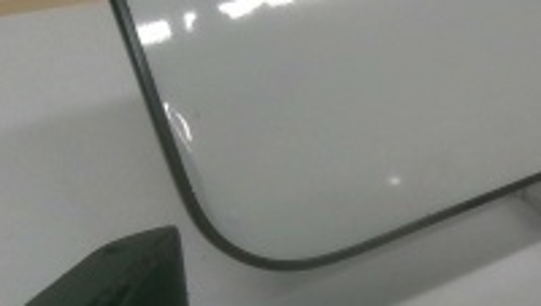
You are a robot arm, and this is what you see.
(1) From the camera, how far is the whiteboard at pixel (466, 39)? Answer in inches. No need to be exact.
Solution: approx. 7 in
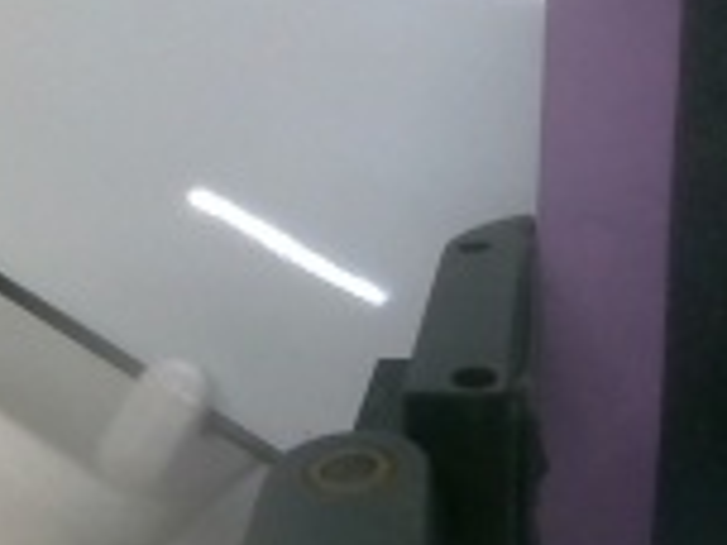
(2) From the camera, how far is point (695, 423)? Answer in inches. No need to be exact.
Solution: approx. 5 in
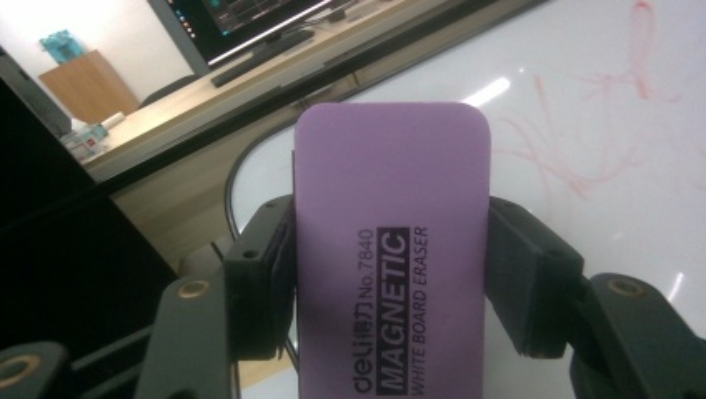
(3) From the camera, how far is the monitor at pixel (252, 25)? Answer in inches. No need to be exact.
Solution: approx. 62 in
